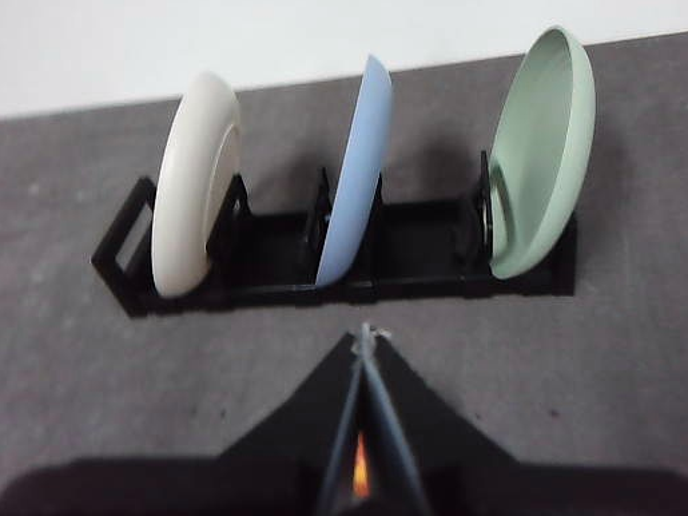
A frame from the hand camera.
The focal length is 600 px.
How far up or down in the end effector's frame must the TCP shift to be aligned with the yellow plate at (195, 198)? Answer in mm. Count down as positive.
71

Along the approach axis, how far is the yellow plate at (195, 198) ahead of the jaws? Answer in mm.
320

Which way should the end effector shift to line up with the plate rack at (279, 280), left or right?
left

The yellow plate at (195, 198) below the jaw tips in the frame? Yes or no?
No.

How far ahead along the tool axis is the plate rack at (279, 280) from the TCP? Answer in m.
0.391

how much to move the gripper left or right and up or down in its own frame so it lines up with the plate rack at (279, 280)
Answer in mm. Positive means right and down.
-83, 175

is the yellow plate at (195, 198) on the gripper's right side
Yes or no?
No.

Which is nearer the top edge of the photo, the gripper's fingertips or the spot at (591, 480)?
The gripper's fingertips.

